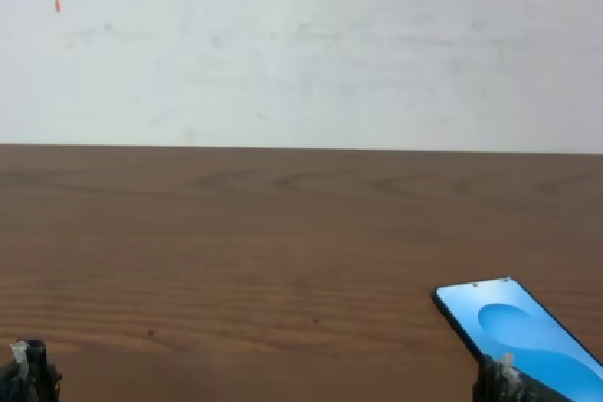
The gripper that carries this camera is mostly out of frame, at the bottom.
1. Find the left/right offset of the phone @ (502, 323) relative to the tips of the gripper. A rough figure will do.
169 millimetres to the right.
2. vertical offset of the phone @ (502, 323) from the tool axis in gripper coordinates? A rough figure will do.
141 millimetres down.
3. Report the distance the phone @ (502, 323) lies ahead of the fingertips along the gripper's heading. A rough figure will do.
199 millimetres.
